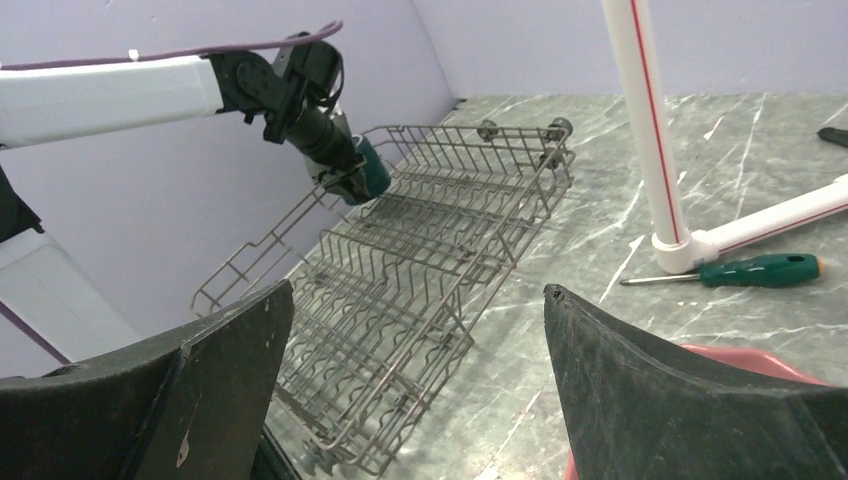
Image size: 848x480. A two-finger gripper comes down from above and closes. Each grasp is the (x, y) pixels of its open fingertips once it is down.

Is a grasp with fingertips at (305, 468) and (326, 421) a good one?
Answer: Yes

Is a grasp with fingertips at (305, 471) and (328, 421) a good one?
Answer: Yes

